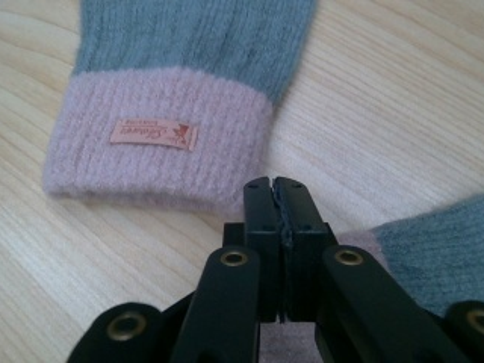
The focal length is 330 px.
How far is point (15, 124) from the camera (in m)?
0.14
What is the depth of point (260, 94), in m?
0.13
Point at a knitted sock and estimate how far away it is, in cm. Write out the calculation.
Position in the image: (185, 64)
Opposite edges: (68, 86), (273, 107)
Size in the image = √((273 − 68)² + (107 − 86)²) = 206 px
Real size ≈ 8.2 cm
Depth = focal length × real size ÷ size in the image = 330 × 8.2 ÷ 206 = 13.1 cm
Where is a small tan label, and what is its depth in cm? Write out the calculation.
Position in the image: (165, 132)
Opposite edges: (114, 129), (196, 137)
Size in the image = √((196 − 114)² + (137 − 129)²) = 82 px
Real size ≈ 3.1 cm
Depth = focal length × real size ÷ size in the image = 330 × 3.1 ÷ 82 = 12.5 cm
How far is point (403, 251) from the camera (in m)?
0.10
